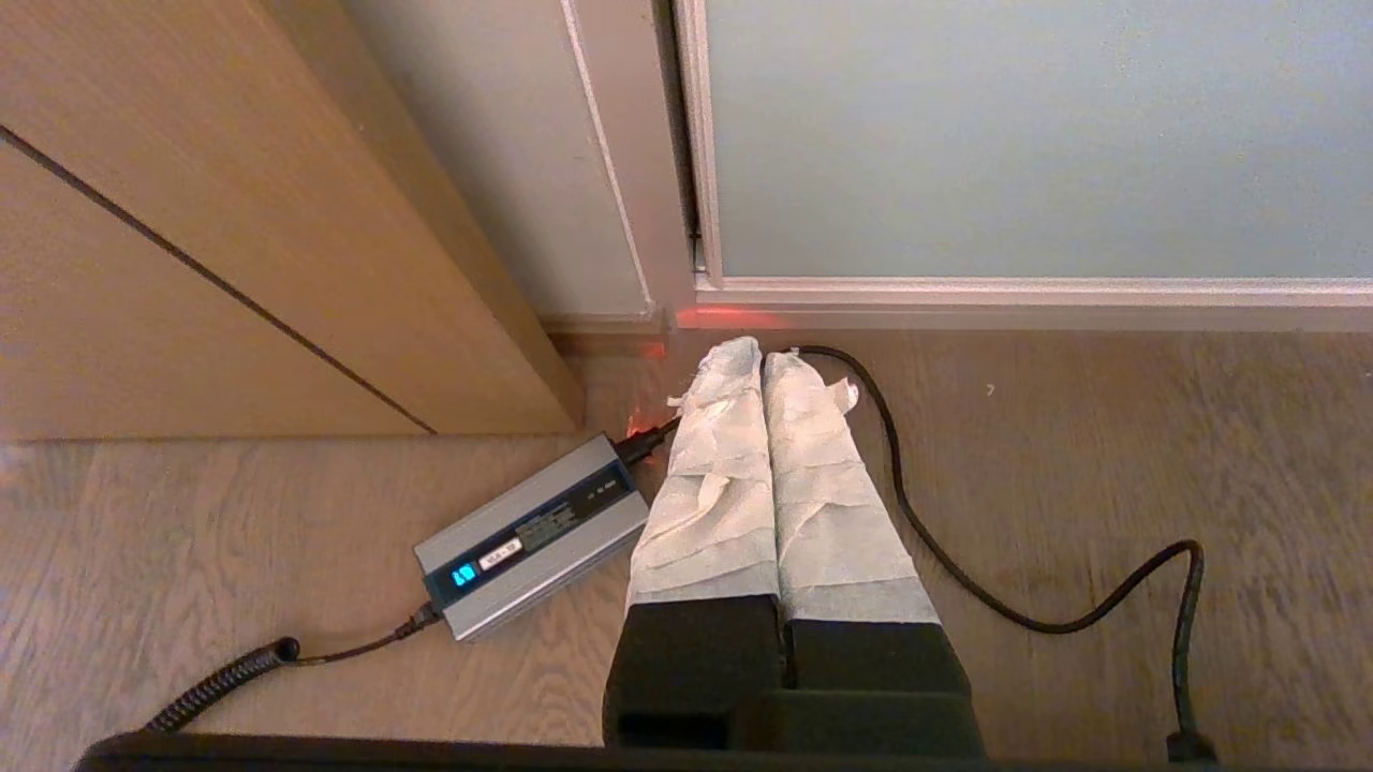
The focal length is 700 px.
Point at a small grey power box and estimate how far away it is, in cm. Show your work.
Pixel: (502, 559)
Edge pixels: (432, 601), (632, 479)
Span in the image = √((632 − 432)² + (601 − 479)²) = 234 px
Actual span ≈ 22.0 cm
Depth = focal length × actual span / span in the image = 700 × 22.0 / 234 = 65.8 cm
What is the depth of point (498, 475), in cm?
75.4
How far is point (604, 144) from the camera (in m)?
0.504
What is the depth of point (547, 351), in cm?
62.3
